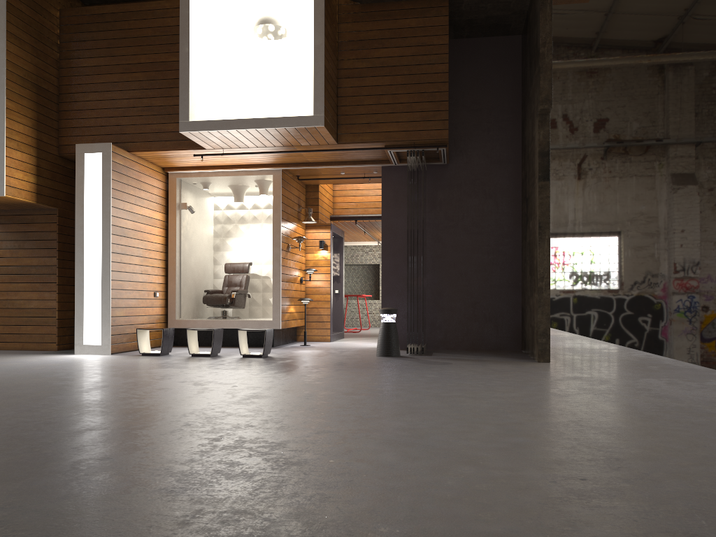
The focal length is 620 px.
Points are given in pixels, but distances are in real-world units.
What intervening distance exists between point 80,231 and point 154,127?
1924 millimetres

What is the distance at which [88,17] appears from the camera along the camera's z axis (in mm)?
9600

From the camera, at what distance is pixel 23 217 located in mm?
9756

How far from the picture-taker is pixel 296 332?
39.8 feet

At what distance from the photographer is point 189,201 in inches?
441

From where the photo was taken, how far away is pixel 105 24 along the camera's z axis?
955 cm

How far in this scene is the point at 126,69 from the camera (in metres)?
9.50

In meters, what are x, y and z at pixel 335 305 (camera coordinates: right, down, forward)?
(-0.47, 0.12, 13.31)

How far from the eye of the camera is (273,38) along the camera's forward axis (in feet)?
30.1

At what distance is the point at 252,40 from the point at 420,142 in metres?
3.44

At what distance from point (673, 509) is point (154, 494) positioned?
6.46ft

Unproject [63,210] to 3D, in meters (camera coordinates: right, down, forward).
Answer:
(-4.65, -1.41, 9.80)

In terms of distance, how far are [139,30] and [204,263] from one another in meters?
4.21

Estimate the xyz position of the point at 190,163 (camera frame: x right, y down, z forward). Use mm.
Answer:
(-2765, -2249, 10225)

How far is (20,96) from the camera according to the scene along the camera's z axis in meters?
8.82

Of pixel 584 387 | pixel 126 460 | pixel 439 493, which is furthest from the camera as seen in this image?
pixel 584 387

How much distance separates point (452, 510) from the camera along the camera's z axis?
2254 millimetres

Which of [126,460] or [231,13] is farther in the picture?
[231,13]

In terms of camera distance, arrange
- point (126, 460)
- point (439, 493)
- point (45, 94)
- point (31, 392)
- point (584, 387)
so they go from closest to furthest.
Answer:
point (439, 493) → point (126, 460) → point (31, 392) → point (584, 387) → point (45, 94)

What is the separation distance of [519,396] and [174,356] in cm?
532

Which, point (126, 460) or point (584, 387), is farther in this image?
point (584, 387)

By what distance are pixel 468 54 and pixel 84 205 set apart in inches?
254
